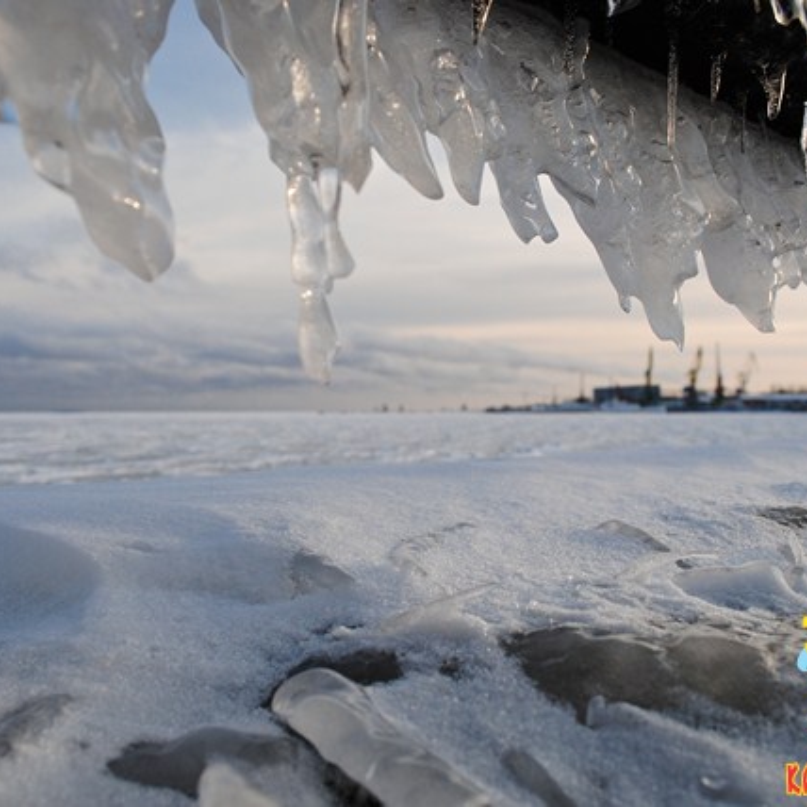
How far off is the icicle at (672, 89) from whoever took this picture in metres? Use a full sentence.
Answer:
The distance from the camera to the icicle at (672, 89) is 0.669 metres.
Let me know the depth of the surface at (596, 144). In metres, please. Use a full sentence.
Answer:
Measured from the camera, the surface at (596, 144) is 0.752 metres away.
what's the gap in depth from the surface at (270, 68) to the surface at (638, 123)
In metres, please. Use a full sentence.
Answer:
The range offset of the surface at (638, 123) beyond the surface at (270, 68) is 0.230 metres.
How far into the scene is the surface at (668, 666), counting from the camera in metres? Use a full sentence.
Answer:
In this image, the depth of the surface at (668, 666) is roughly 0.441 metres.
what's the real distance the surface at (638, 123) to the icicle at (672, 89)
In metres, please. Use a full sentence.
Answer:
The straight-line distance between the surface at (638, 123) and the icicle at (672, 89) is 0.080 metres.
